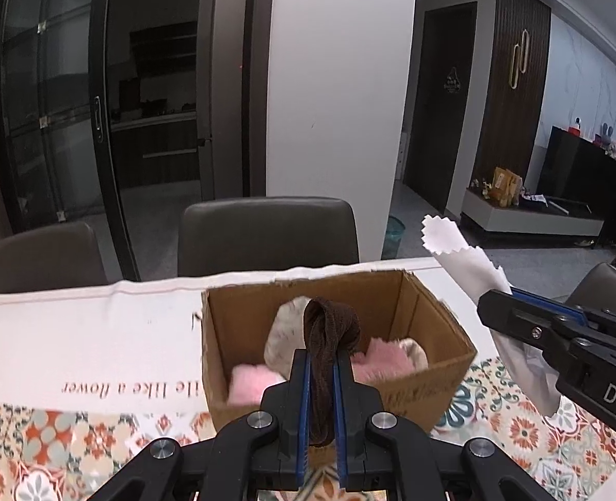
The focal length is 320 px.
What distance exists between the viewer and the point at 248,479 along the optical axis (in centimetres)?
5.6

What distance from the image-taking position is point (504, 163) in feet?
7.482

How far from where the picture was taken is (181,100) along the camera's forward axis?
2979 millimetres

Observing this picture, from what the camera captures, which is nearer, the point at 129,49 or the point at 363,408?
the point at 363,408

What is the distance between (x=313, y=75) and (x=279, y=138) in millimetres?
297

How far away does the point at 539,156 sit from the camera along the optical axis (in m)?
2.287

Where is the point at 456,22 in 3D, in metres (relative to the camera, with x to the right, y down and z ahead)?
(1.328, -2.159, 2.143)

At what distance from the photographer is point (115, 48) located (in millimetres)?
2370

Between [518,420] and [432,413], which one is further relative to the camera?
[518,420]

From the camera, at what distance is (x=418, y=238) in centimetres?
236.0

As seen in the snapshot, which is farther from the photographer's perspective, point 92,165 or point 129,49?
point 129,49

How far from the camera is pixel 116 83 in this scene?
271.2 centimetres

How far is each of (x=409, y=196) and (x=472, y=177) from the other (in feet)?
2.946

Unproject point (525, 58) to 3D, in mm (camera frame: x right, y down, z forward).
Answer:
(1672, -1579, 1724)

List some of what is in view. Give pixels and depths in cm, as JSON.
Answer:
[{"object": "brown cloth", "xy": [327, 336], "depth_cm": 11.0}]

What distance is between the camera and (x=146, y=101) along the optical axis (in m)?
2.922

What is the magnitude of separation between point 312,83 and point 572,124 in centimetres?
280.3

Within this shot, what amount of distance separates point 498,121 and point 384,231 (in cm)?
158.7
